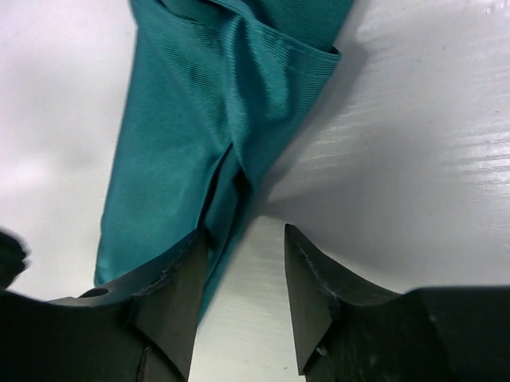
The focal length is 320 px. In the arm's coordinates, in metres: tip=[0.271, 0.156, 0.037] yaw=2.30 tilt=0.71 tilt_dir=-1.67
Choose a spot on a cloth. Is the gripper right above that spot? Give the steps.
Cloth: pixel (229, 75)
Spot straight below the gripper: (258, 223)
Gap right in the picture ≈ 0.003 m
Gap up in the picture ≈ 0.071 m
Picture right, in the arm's axes = (cos(yaw), sin(yaw)) = (cos(2.30), sin(2.30)) = (-0.666, 0.746)
Picture up, in the arm's axes = (-sin(yaw), cos(yaw)) = (-0.746, -0.666)
Move = gap right × picture right + gap up × picture up = 0.003 × (-0.666, 0.746) + 0.071 × (-0.746, -0.666) = (-0.055, -0.045) m
New position = tip + move = (0.271, 0.156) + (-0.055, -0.045) = (0.216, 0.111) m
Distance to move = √((-0.055)² + (-0.045)²) = 0.071 m
Lined up (within 0.02 m)? 0.071 ≥ 0.02, so no
